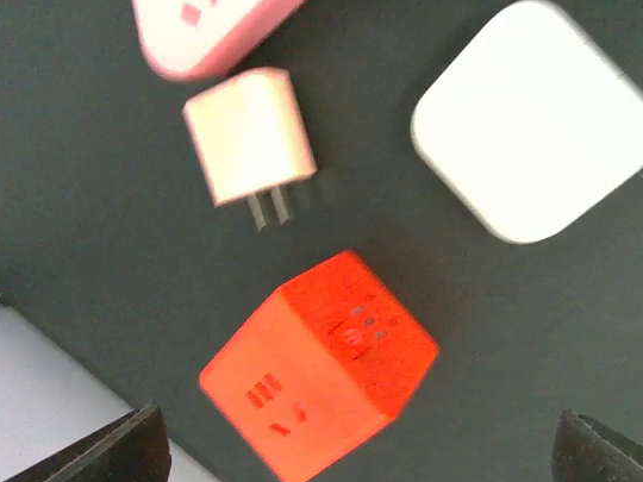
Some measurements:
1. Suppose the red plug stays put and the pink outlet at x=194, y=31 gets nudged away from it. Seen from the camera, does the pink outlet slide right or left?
Left.
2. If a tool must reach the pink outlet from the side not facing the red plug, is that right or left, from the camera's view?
Left.
